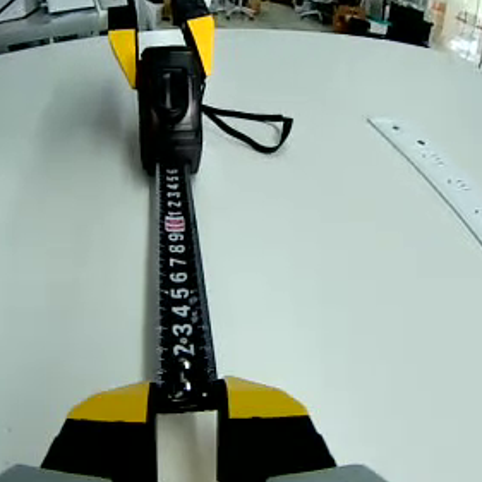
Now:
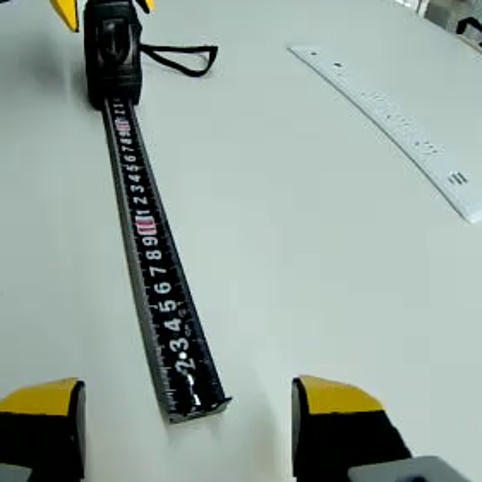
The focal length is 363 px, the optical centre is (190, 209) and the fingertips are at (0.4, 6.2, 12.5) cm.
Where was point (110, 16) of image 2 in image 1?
[168, 65]
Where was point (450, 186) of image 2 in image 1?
out of view
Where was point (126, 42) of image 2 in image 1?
[184, 97]
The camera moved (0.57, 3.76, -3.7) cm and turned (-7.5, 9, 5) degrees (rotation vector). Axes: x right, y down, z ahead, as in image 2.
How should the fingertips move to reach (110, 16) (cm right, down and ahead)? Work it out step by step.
Same point in image 1: (168, 65)
Lens distortion: too large to triangulate
Depth: about 24.9 cm
Right of the camera: about -6.2 cm
Down from the camera: about -15.1 cm
From the fingertips = (right, down, depth) - fingertips = (-6.2, -15.1, 24.9) - (0.4, 6.2, 12.5) = (-6.6, -21.3, 12.4) cm
Would the fingertips close on that exact spot? no
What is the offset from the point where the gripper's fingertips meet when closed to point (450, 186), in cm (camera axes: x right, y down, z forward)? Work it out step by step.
Same point in image 1: out of view, so can't triangulate
Depth: about 24.3 cm
Right of the camera: about 21.4 cm
Down from the camera: about -2.0 cm
From the fingertips = (right, down, depth) - fingertips = (21.4, -2.0, 24.3) - (0.4, 6.2, 12.5) = (21.0, -8.2, 11.8) cm
Would the fingertips close on that exact spot? no
